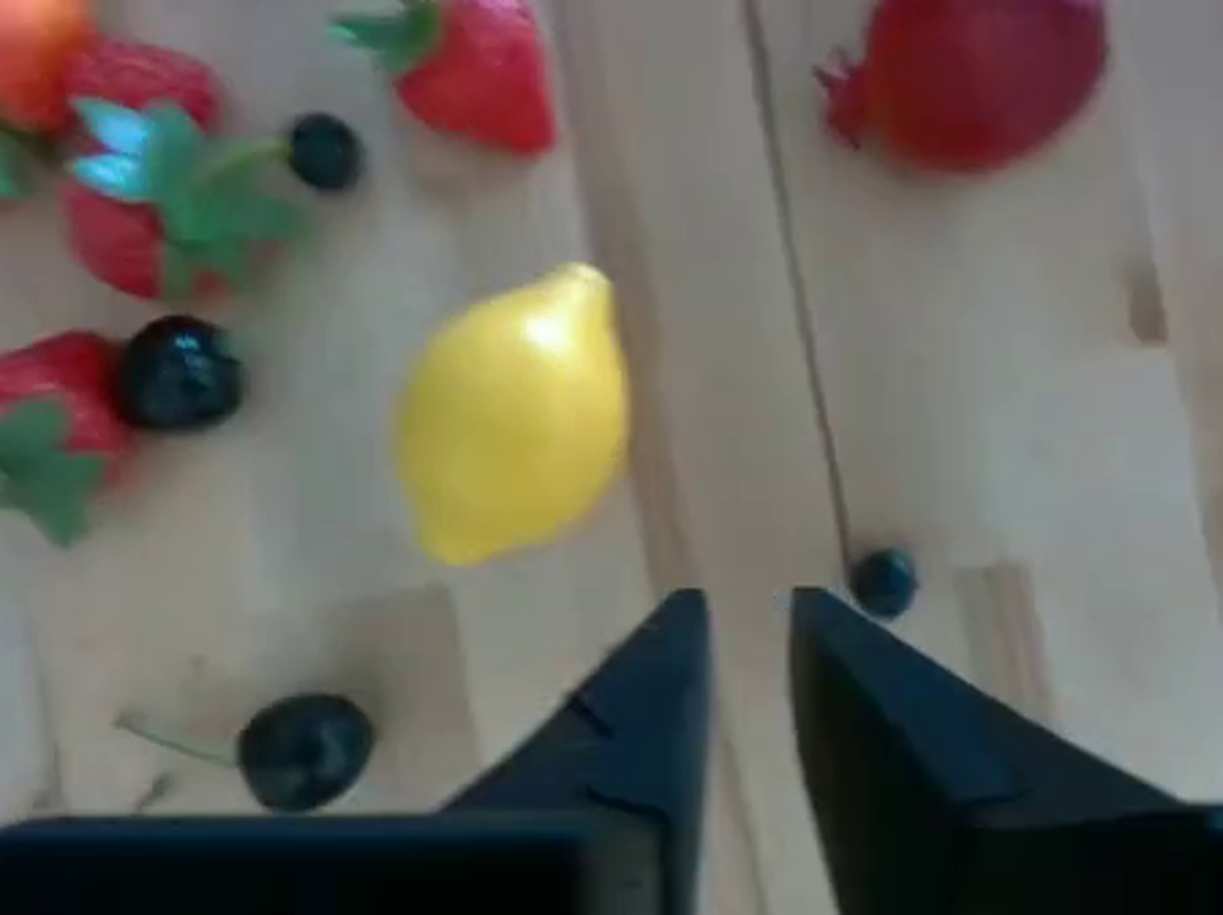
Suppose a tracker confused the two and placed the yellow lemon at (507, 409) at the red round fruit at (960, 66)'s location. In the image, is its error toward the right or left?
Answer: right
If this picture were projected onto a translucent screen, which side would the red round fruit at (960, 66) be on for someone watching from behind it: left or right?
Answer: left
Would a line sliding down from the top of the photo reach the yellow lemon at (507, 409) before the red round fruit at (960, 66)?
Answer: no
